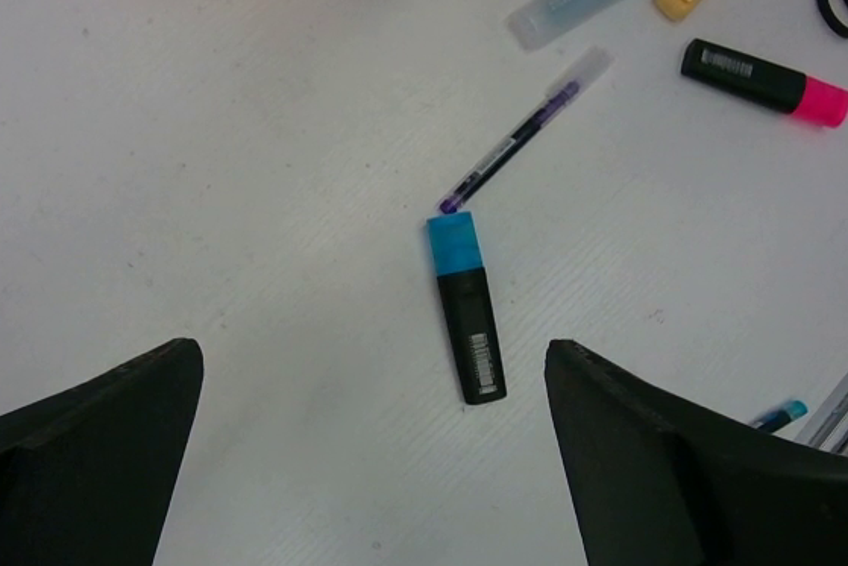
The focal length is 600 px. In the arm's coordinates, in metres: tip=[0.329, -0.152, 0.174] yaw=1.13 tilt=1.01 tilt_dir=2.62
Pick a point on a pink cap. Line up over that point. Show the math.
Pink cap: pixel (826, 103)
Spot straight below the gripper: (342, 356)
Gap right in the picture: about 0.293 m
Gap up in the picture: about 0.152 m
Picture right, in the arm's axes = (cos(yaw), sin(yaw)) = (cos(1.13), sin(1.13)) = (0.427, 0.904)
Picture up, in the arm's axes = (-sin(yaw), cos(yaw)) = (-0.904, 0.427)
Move = gap right * picture right + gap up * picture up = 0.293 * (0.427, 0.904) + 0.152 * (-0.904, 0.427) = (-0.012, 0.330) m
New position = tip + move = (0.329, -0.152) + (-0.012, 0.330) = (0.317, 0.178) m
Length of the move = sqrt((-0.012)^2 + 0.330^2) = 0.330 m
Lined up before the move (within 0.02 m)? 0.330 >= 0.02, so no
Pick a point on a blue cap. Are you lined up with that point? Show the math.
Blue cap: pixel (452, 234)
Spot straight below the gripper: (342, 356)
Gap right in the picture: about 0.059 m
Gap up in the picture: about 0.065 m
Picture right, in the arm's axes = (cos(yaw), sin(yaw)) = (cos(1.13), sin(1.13)) = (0.427, 0.904)
Picture up, in the arm's axes = (-sin(yaw), cos(yaw)) = (-0.904, 0.427)
Move = gap right * picture right + gap up * picture up = 0.059 * (0.427, 0.904) + 0.065 * (-0.904, 0.427) = (-0.034, 0.081) m
New position = tip + move = (0.329, -0.152) + (-0.034, 0.081) = (0.295, -0.071) m
Length of the move = sqrt((-0.034)^2 + 0.081^2) = 0.088 m
Lined up (within 0.02 m)? 0.088 >= 0.02, so no
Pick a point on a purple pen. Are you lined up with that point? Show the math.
Purple pen: pixel (590, 67)
Spot straight below the gripper: (342, 356)
Gap right in the picture: about 0.148 m
Gap up in the picture: about 0.172 m
Picture right, in the arm's axes = (cos(yaw), sin(yaw)) = (cos(1.13), sin(1.13)) = (0.427, 0.904)
Picture up, in the arm's axes = (-sin(yaw), cos(yaw)) = (-0.904, 0.427)
Move = gap right * picture right + gap up * picture up = 0.148 * (0.427, 0.904) + 0.172 * (-0.904, 0.427) = (-0.092, 0.207) m
New position = tip + move = (0.329, -0.152) + (-0.092, 0.207) = (0.237, 0.055) m
Length of the move = sqrt((-0.092)^2 + 0.207^2) = 0.227 m
Lined up (within 0.02 m)? 0.227 >= 0.02, so no
